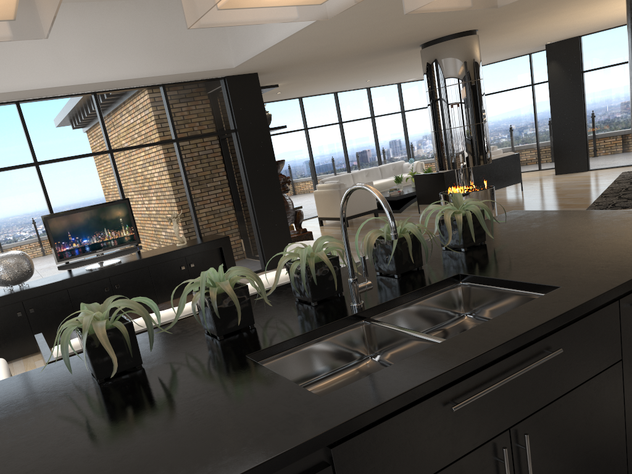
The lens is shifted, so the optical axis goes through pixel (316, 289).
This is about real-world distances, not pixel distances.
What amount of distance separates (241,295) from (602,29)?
39.1 feet

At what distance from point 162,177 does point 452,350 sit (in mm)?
6465

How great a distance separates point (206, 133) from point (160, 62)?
1.21 meters

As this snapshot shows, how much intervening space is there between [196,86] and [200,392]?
6.68m

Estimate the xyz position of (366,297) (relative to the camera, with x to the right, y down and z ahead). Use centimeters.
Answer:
(18, 3, 195)

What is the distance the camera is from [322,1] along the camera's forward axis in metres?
1.82

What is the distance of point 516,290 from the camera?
5.97ft

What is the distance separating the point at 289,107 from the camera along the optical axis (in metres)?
12.3

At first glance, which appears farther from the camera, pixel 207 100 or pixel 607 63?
pixel 607 63

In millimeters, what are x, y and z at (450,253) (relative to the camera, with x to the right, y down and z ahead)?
(580, -155, 2353)

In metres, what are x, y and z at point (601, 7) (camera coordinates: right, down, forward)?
(4.07, -4.03, 7.77)

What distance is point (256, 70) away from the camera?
7.38 m

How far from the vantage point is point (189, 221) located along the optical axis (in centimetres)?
742

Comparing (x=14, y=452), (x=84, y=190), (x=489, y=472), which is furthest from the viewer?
(x=84, y=190)

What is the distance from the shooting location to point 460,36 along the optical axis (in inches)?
297

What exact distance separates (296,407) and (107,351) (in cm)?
65

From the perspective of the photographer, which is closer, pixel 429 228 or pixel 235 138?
pixel 235 138

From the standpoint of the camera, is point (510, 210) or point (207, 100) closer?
point (207, 100)

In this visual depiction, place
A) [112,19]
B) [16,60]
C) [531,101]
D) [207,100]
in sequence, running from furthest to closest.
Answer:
[531,101] → [207,100] → [112,19] → [16,60]

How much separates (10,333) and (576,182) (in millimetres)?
9832

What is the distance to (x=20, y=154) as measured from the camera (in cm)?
629

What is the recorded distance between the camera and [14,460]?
1.23 meters

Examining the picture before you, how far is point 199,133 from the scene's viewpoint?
734 centimetres
